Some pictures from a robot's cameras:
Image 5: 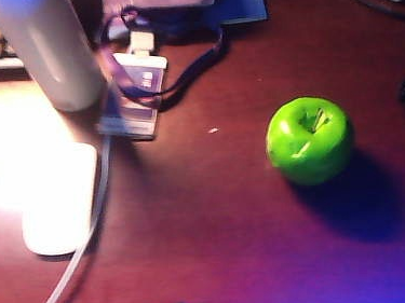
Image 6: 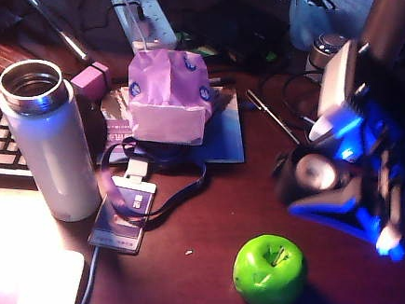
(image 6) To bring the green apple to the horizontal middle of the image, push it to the left.
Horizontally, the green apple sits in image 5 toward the right.
